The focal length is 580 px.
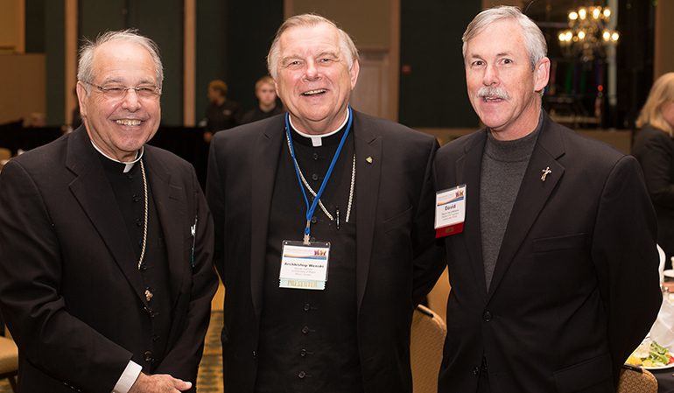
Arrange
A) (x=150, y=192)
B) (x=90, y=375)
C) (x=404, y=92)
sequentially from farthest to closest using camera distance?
(x=404, y=92), (x=150, y=192), (x=90, y=375)

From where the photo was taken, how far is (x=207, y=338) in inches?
187

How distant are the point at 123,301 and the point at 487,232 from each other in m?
1.20

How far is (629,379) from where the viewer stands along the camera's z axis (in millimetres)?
2064

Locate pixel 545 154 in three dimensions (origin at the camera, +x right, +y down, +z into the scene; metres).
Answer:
(0.67, -0.13, 1.85)

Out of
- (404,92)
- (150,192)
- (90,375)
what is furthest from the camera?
(404,92)

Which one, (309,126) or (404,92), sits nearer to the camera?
(309,126)

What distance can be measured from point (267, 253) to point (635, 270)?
1.24 m

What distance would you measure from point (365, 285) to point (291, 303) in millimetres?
295

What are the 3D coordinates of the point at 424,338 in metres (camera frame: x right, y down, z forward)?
(0.41, 0.66, 2.69)

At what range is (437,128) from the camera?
12.7 m

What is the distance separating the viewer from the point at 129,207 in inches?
77.4

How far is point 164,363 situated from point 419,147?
121 cm

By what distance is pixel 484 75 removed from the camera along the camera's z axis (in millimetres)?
1894

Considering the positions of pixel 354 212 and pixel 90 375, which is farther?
pixel 354 212

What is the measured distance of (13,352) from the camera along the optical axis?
10.5 feet

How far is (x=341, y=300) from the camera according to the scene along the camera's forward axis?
2109 mm

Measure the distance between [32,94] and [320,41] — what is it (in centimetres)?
1309

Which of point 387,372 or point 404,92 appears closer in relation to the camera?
point 387,372

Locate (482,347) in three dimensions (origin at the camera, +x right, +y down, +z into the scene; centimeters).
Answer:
(47, 49, 186)

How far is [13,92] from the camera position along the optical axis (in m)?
13.0

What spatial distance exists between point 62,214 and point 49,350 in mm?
404

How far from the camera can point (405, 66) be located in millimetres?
12609
